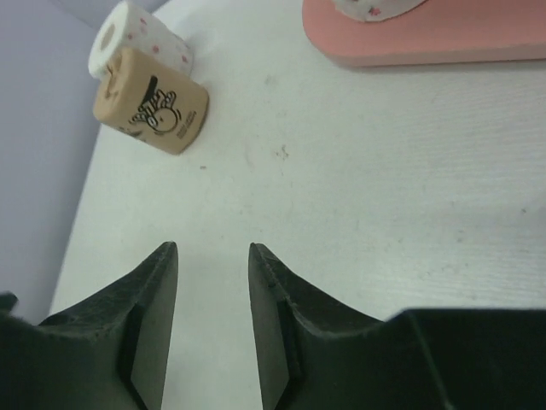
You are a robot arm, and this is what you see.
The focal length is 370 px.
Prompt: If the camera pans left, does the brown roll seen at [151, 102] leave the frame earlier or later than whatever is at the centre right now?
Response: Later

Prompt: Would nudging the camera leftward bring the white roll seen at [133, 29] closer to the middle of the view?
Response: Yes

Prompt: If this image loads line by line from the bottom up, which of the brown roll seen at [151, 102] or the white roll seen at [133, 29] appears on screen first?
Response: The brown roll

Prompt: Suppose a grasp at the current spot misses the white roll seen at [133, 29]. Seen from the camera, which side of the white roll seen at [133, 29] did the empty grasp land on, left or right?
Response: Right

